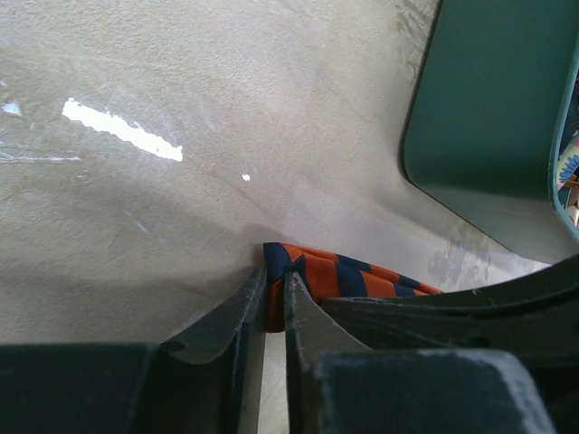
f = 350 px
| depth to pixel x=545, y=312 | 0.113 m |
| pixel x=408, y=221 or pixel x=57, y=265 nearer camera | Pixel x=57, y=265 |
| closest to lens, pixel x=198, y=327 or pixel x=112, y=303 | Pixel x=198, y=327 |
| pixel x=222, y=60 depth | 0.134 m |
